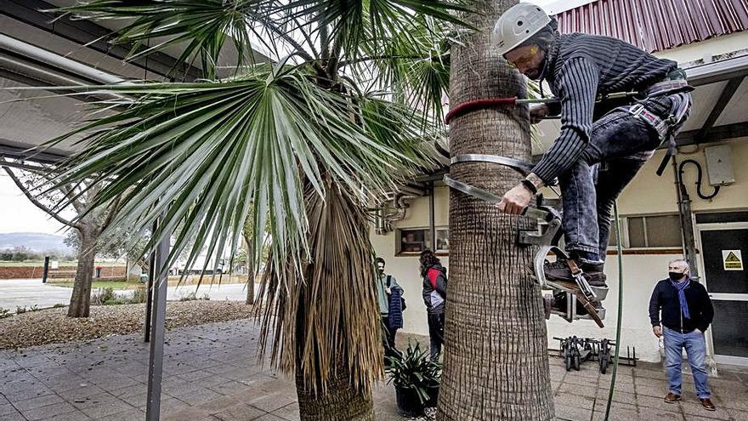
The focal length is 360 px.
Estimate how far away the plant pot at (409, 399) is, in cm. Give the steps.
Opposite edges: (409, 388), (409, 417)
Actual size ≈ 29.4 cm
Apparent size = 417 - 388 = 29 px
Distance from the camera = focal length × actual size / apparent size = 360 × 29.4 / 29 = 365.0 cm
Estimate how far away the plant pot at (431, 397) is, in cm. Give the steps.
Opposite edges: (432, 385), (430, 407)
Actual size ≈ 22.4 cm
Apparent size = √((432 - 430)² + (407 - 385)²) = 22 px
Distance from the camera = focal length × actual size / apparent size = 360 × 22.4 / 22 = 366.5 cm
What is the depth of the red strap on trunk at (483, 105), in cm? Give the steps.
Opposite edges: (444, 119), (516, 97)
Actual size ≈ 33.8 cm
Apparent size = √((516 - 444)² + (119 - 97)²) = 75 px
Distance from the camera = focal length × actual size / apparent size = 360 × 33.8 / 75 = 162.2 cm
